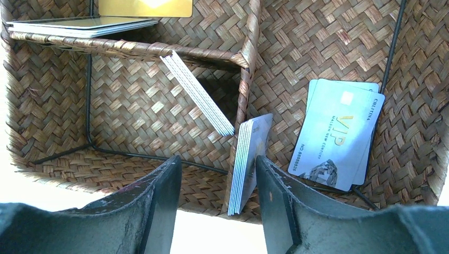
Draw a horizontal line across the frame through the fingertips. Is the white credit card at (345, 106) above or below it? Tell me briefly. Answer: The white credit card at (345, 106) appears above the fingertips in the frame.
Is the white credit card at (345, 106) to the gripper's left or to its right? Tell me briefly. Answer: Looks like right.
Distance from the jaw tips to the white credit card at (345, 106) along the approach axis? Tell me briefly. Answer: 2.1 inches ahead.
